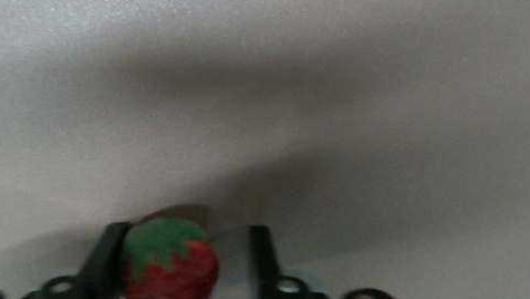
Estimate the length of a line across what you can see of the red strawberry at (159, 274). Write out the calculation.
Real span ~ 3.0 cm
Opposite edges: (120, 259), (210, 295)
Span in the image = sqrt((210 - 120)**2 + (295 - 259)**2) = 97 px
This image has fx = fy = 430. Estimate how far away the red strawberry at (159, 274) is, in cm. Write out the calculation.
Distance = focal length * real span / span in the image = 430 * 3.0 / 97 = 13.3 cm
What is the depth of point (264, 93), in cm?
14.5
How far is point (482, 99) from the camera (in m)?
0.151
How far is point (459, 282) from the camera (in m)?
0.162
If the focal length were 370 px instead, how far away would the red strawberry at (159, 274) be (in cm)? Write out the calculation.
Distance = focal length * real span / span in the image = 370 * 3.0 / 97 = 11.4 cm
